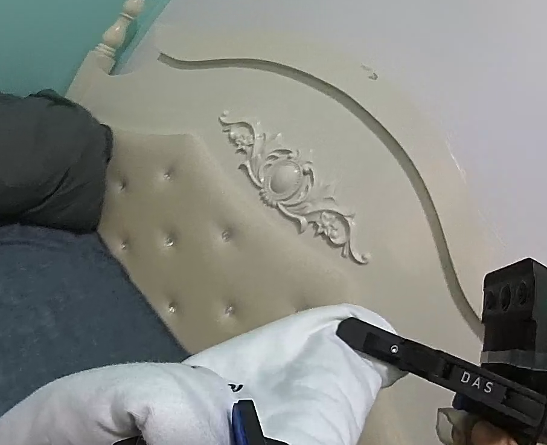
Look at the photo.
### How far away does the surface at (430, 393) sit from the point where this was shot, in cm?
That's 50.7cm.

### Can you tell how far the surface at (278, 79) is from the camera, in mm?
Close to 669mm.

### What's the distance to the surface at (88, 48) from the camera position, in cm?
Depth: 90.1cm.

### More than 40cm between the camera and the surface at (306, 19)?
yep

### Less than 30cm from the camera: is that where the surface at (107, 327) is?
nope

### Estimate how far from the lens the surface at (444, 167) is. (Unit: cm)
Around 52.7cm.

